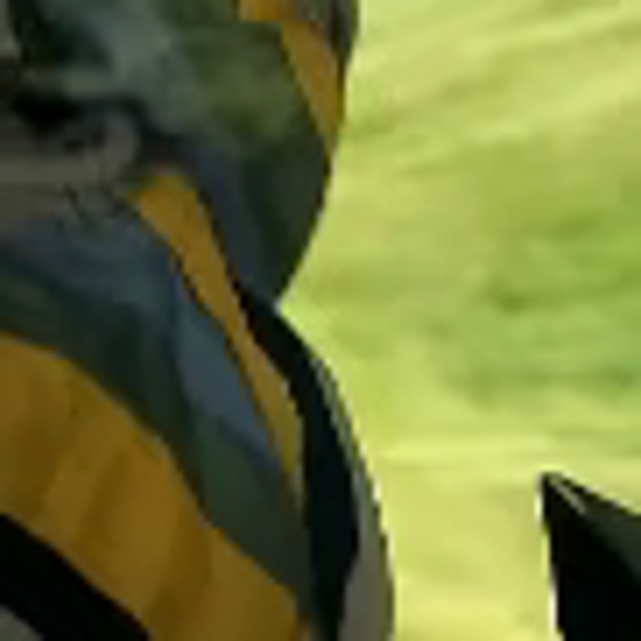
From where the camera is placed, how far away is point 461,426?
1.205 feet

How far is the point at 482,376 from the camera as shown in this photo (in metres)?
0.365

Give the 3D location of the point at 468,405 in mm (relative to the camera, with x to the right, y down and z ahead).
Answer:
(33, 19, 366)

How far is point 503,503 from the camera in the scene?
1.187 feet

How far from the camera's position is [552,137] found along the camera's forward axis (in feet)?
1.167

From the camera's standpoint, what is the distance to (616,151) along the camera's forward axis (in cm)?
35.0

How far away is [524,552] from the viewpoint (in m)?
0.359

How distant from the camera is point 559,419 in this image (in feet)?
1.173

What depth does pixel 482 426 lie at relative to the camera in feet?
1.198

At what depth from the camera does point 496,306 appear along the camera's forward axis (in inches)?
14.33

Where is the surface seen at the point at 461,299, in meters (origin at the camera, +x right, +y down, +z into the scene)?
(0.031, -0.005, 0.368)
